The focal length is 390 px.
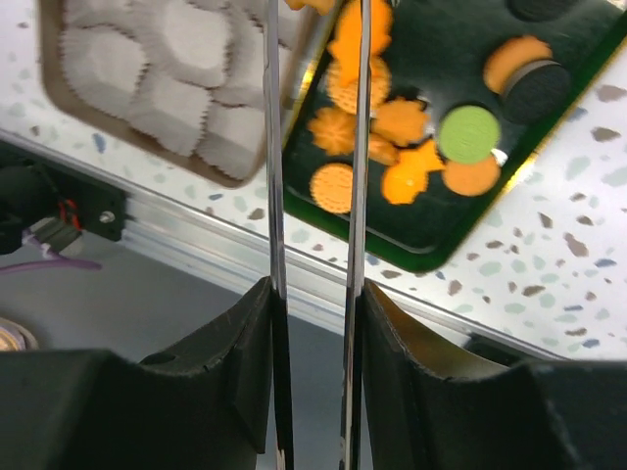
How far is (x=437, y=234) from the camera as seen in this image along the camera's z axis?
364mm

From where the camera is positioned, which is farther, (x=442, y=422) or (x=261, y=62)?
(x=261, y=62)

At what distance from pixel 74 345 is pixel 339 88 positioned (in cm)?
56.2

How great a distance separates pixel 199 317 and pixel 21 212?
222mm

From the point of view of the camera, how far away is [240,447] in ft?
0.257

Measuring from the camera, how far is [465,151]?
0.988 ft

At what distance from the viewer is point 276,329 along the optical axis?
0.122 m

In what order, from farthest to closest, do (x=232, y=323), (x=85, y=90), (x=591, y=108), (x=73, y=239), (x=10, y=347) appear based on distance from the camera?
(x=10, y=347) > (x=73, y=239) > (x=85, y=90) > (x=591, y=108) > (x=232, y=323)

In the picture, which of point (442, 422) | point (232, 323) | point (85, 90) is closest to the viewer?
point (442, 422)

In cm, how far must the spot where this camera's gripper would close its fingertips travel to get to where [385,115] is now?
19.4

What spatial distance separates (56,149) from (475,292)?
46.5 centimetres

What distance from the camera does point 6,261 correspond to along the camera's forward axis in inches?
20.12

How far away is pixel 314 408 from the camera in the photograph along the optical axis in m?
0.549

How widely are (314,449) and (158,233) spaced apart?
419mm

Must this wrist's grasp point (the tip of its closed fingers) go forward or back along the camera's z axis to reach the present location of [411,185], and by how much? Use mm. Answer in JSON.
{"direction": "forward", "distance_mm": 176}

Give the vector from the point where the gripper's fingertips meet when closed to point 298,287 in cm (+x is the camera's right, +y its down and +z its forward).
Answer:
(-2.4, 3.4, 28.7)

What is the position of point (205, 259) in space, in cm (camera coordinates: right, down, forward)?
(-13.3, 2.2, 44.1)

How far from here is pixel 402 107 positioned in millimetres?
289

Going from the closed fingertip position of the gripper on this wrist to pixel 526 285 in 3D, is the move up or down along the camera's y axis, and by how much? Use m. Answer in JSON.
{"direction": "down", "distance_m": 0.026}

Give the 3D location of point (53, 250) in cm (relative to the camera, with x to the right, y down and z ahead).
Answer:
(-33.6, 1.1, 47.8)

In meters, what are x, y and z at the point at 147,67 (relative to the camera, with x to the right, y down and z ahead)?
(-0.143, -0.143, 0.314)

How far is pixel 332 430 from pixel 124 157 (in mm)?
465

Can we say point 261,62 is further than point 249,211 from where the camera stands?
No

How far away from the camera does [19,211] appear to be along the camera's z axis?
0.370m

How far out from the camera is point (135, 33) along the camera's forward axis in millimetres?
306

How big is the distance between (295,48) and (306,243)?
190 millimetres
